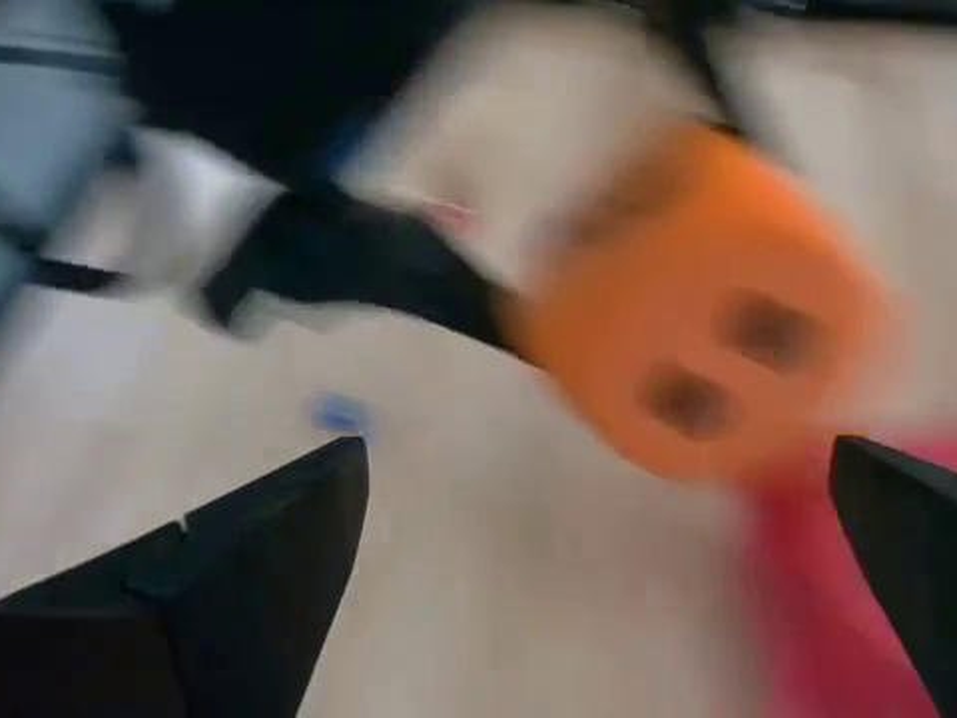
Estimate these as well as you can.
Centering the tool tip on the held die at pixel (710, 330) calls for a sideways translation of 3.2 centimetres to the right.
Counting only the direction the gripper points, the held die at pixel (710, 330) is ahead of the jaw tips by 6.3 centimetres.
